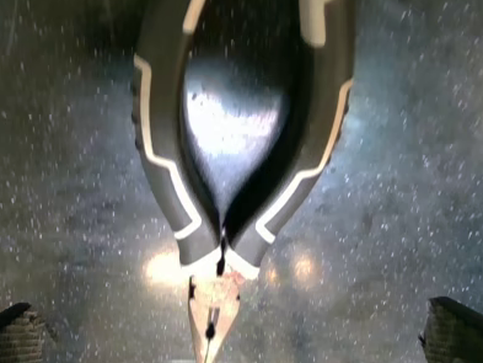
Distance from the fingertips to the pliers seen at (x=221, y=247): 5cm.
